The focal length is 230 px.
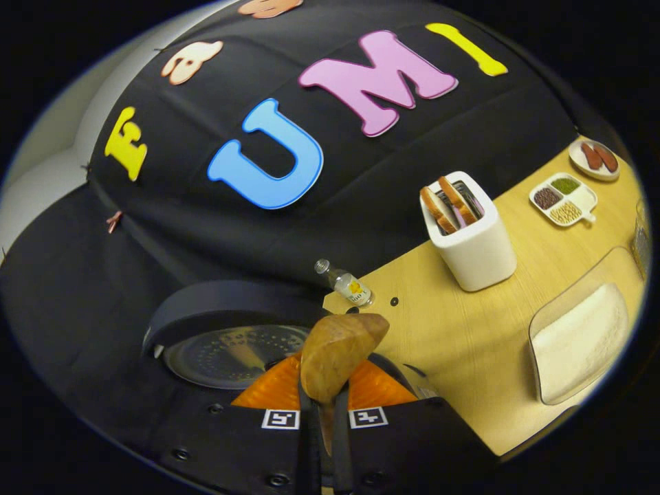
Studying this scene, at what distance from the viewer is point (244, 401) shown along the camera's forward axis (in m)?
0.07

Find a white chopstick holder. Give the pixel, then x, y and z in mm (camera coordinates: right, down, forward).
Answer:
(471, 240), at (215, -13, 285)

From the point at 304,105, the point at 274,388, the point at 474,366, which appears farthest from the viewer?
the point at 304,105

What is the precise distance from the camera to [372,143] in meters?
0.51

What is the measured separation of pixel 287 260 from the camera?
28.82 inches

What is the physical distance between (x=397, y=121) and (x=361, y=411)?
0.62 metres

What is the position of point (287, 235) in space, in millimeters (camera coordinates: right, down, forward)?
(-137, -44, 695)

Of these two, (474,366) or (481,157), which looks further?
(481,157)

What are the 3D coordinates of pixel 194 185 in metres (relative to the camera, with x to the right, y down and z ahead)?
(-0.430, -0.230, 0.584)

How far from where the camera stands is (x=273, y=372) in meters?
0.10

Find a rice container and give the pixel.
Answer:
(580, 337)

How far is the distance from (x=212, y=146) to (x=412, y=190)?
24.20 inches

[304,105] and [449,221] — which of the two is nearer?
[449,221]

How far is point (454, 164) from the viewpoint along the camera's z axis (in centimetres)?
50.3

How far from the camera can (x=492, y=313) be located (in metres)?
0.31

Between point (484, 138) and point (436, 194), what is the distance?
12.97 inches

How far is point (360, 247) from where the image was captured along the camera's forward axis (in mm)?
734

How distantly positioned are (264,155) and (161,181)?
1.251ft

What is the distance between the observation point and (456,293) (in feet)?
1.33
